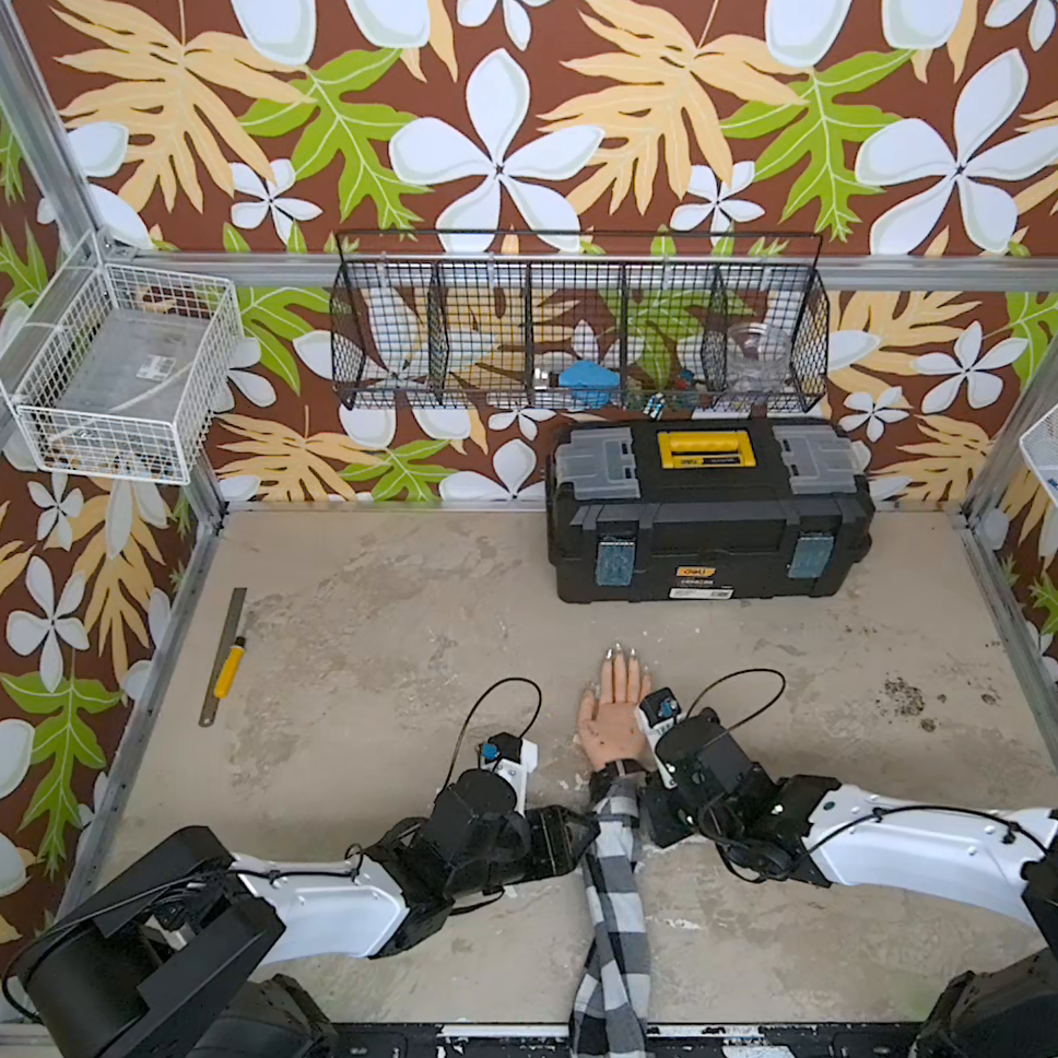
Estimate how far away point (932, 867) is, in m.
0.538
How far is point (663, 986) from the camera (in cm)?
81.2
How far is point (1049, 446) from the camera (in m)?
1.089
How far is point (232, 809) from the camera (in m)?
0.926
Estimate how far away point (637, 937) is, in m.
0.809
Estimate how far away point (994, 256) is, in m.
0.960
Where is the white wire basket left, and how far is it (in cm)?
(107, 371), 86.9 cm
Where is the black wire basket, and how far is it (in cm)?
(532, 320), 99.3 cm
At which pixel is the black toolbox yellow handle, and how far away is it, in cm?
(637, 508), 98.5 cm
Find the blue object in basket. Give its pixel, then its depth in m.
(583, 378), 0.961 m
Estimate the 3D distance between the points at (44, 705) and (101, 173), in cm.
58.4
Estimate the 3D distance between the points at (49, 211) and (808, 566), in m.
0.976
